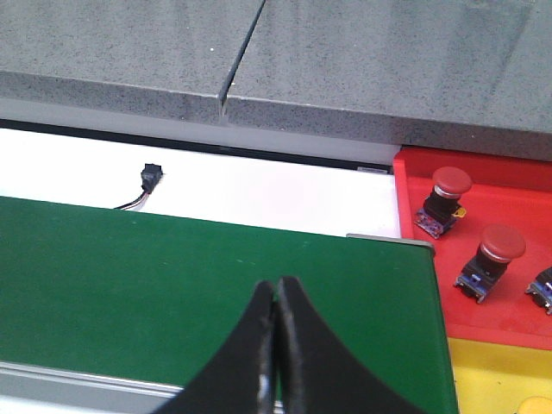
For a straight-on approach to the yellow tray @ (495,375), what lateral and vertical repositioning does the gripper need first? Tell me briefly.

Slide 0.186 meters right and 0.202 meters down.

Estimate how much forward motion is left before the fingertips draw level with the yellow tray @ (495,375). Tell me briefly.

About 0.195 meters, forward only.

Please estimate the fingertips' distance from the green conveyor belt @ (112,292). Tell me briefly.

Distance is 0.258 meters.

